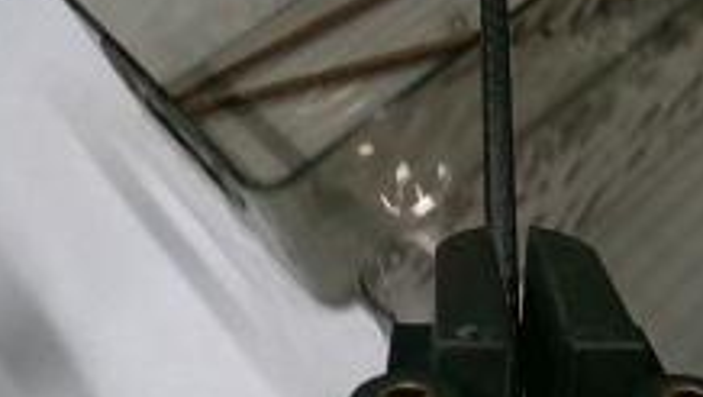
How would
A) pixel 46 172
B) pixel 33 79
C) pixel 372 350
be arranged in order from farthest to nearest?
pixel 33 79 → pixel 46 172 → pixel 372 350

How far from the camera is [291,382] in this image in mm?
238

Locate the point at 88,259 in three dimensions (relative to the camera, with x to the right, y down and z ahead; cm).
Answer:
(-10.2, 2.5, 29.0)

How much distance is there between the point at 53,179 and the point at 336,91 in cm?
12.8

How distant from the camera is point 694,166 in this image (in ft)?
0.81

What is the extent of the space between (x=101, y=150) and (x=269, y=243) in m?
0.12

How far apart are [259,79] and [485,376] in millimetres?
266

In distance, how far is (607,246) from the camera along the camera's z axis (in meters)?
0.24

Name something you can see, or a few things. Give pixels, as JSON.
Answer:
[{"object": "thin black chopstick", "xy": [495, 37]}]

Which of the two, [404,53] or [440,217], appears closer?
[440,217]

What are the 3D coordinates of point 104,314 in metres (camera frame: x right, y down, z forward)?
(-0.091, 0.044, 0.273)

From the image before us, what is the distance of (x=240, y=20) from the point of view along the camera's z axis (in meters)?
0.34

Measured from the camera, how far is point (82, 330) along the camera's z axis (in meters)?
0.27

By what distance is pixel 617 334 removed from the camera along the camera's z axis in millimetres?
69

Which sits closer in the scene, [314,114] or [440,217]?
[440,217]

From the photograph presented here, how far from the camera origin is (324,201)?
0.658 feet

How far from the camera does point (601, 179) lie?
233mm

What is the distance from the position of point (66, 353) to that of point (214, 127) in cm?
10.8
